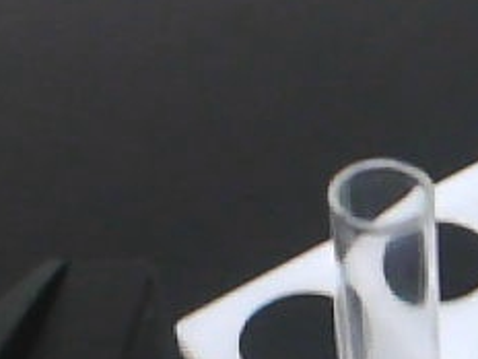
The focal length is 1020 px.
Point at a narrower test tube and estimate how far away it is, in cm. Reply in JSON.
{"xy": [382, 201], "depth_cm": 15.1}
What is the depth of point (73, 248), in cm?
34.9
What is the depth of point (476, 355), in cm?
18.5
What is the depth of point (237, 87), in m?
0.423
